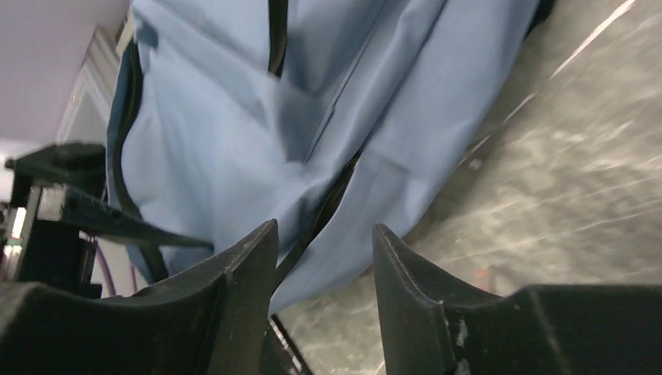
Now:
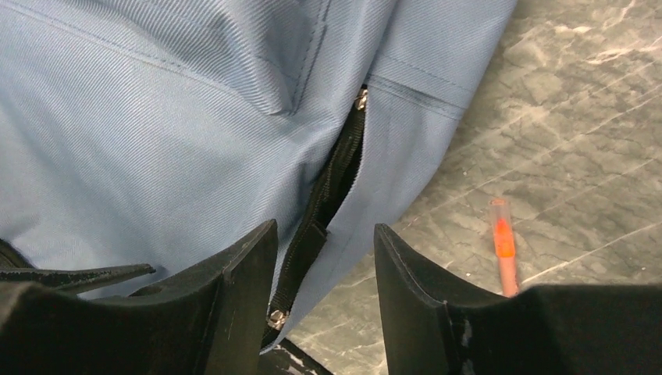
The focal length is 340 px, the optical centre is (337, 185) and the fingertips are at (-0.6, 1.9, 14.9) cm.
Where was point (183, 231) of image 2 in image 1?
[229, 226]
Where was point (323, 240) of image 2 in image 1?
[303, 254]
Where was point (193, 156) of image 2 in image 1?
[245, 177]
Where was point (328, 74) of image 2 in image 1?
[330, 142]
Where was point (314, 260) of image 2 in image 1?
[295, 267]
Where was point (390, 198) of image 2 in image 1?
[364, 240]
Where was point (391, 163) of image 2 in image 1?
[368, 212]
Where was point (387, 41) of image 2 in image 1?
[380, 126]
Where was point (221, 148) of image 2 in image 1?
[261, 176]
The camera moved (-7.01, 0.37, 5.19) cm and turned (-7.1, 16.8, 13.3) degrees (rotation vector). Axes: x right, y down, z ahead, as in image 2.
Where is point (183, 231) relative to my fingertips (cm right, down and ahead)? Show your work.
In image 1: (229, 226)
Lens distortion: small
With the camera's turn undone = (229, 226) rotated by (7.1, -16.8, -13.3) degrees = (117, 226)
Disparity in x = 117 - 183 = -66 px
Pixels from centre = 117 - 337 = -220 px
Depth = (focal length · move right - pixels from centre · move ahead) / disparity = (340 · (-7.01) - (-220) · 5.19) / (-66) = (-2383.4 - (-1141.8)) / (-66) = -1241.6 / (-66) = 18.8 cm
Right of the camera = (x - centre x) · depth / focal length = (183 - 337) · 18.8 / 340 = -8.5 cm
Down from the camera = (y - centre y) · depth / focal length = (231 - 185) · 18.8 / 340 = 2.5 cm
Offset = (right, down, depth) - fingertips = (-8.5, 2.5, 18.8) - (-0.6, 1.9, 14.9) = (-7.9, 0.6, 3.9) cm
Is that point where the fingertips would close? no
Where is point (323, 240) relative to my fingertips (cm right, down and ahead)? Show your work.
In image 1: (303, 254)
Lens distortion: small
With the camera's turn undone = (303, 254) rotated by (7.1, -16.8, -13.3) degrees = (212, 232)
Disparity in x = 212 - 323 = -111 px
Pixels from centre = 212 - 337 = -125 px
Depth = (focal length · move right - pixels from centre · move ahead) / disparity = (340 · (-7.01) - (-125) · 5.19) / (-111) = (-2383.4 - (-648.75)) / (-111) = -1734.65 / (-111) = 15.6 cm
Right of the camera = (x - centre x) · depth / focal length = (323 - 337) · 15.6 / 340 = -0.6 cm
Down from the camera = (y - centre y) · depth / focal length = (240 - 185) · 15.6 / 340 = 2.5 cm
Offset = (right, down, depth) - fingertips = (-0.6, 2.5, 15.6) - (-0.6, 1.9, 14.9) = (0.0, 0.6, 0.7) cm
Is that point where the fingertips would close? yes
